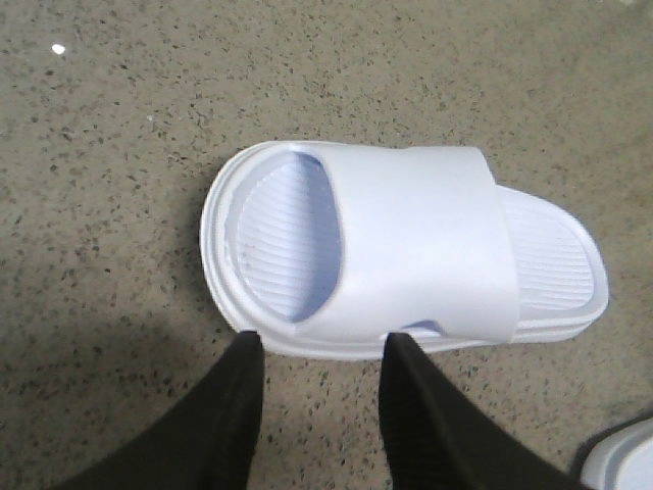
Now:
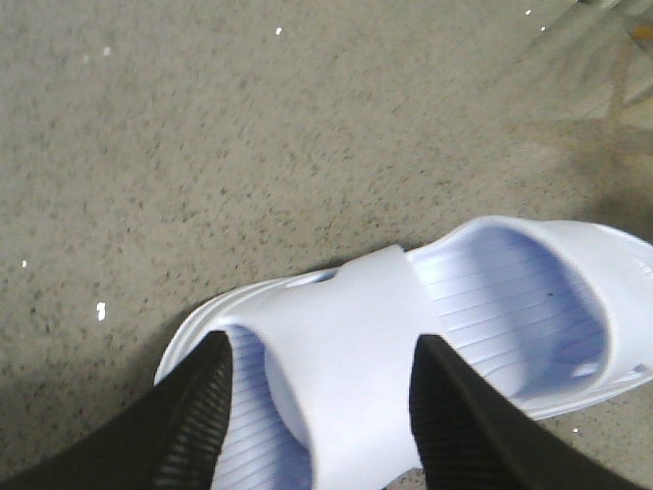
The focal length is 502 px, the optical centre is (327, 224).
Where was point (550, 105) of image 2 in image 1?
out of view
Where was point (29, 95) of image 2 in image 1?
out of view
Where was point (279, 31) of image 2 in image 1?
out of view
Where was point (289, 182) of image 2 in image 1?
[416, 106]
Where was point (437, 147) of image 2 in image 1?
[565, 137]
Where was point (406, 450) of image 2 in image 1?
[464, 320]
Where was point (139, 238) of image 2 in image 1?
[282, 94]
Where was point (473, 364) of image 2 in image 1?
[548, 305]
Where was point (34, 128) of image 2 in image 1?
out of view
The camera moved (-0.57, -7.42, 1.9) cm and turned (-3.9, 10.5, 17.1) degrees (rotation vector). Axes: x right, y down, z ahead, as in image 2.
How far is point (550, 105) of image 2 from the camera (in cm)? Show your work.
Match in image 1: out of view, so can't triangulate
Depth ≈ 53.5 cm
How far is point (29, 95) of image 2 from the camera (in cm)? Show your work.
Match in image 1: out of view, so can't triangulate
Depth ≈ 23.3 cm
